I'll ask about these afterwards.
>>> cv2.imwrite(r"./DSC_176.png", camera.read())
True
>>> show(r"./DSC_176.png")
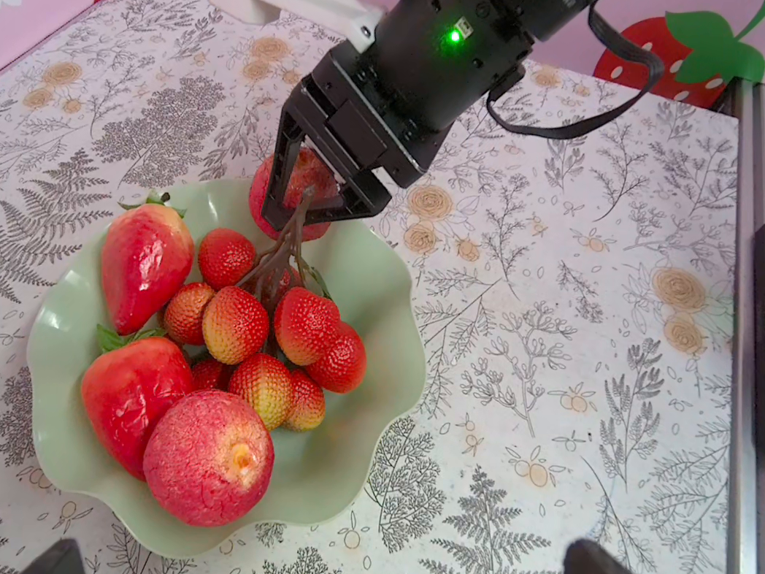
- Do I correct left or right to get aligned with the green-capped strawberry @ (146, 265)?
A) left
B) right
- A)
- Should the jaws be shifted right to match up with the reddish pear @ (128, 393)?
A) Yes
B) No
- B)
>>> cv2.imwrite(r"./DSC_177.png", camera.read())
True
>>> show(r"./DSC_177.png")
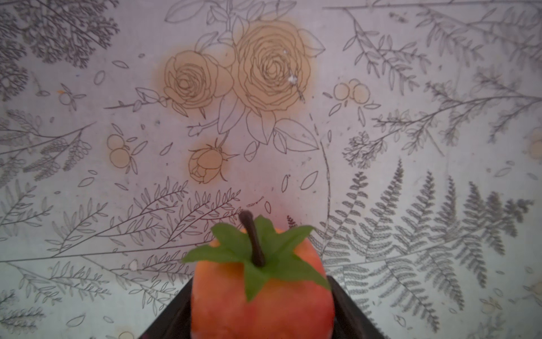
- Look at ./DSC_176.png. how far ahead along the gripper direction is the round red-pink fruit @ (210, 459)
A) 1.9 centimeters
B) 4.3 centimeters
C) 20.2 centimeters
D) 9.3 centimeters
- D)
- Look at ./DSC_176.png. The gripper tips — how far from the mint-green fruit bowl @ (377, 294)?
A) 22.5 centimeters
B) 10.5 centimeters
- A)
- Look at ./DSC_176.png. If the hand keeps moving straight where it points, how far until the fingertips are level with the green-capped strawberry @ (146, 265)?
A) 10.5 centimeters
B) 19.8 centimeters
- B)
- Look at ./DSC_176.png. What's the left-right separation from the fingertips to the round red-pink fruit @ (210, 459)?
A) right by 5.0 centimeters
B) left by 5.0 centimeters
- B)
